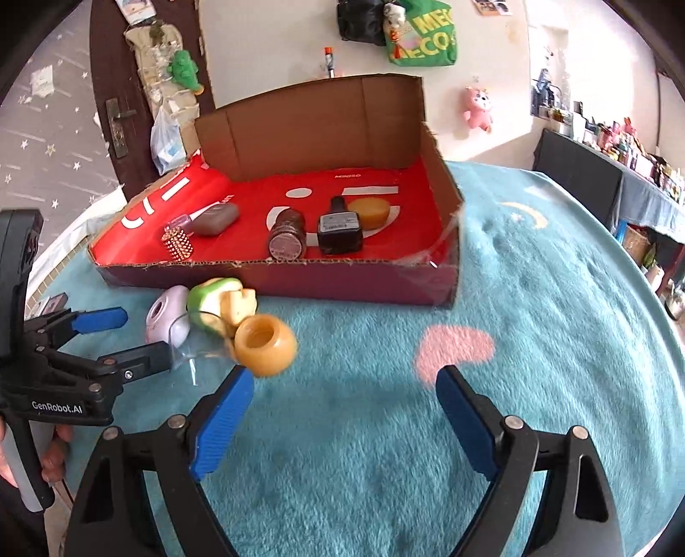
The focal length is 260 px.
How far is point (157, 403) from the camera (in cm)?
12.5
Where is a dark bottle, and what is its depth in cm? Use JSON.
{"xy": [338, 231], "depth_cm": 19.0}
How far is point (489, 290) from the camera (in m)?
0.16
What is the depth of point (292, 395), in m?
0.13
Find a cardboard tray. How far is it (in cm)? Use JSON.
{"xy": [360, 121], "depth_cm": 29.2}
